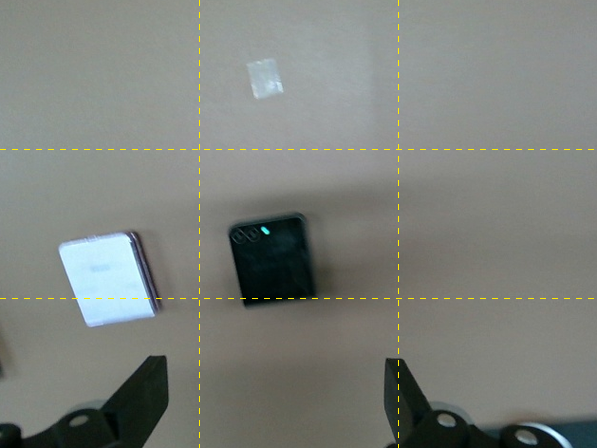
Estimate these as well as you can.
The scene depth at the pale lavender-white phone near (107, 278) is 35.1 cm.
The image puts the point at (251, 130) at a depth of 32.8 cm.
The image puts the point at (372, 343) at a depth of 37.0 cm.
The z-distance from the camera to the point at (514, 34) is 30.2 cm.
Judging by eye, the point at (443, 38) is 30.4 cm from the camera.
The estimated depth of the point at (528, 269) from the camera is 34.6 cm.
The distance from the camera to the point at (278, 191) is 34.0 cm.
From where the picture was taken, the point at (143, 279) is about 35.1 cm away.
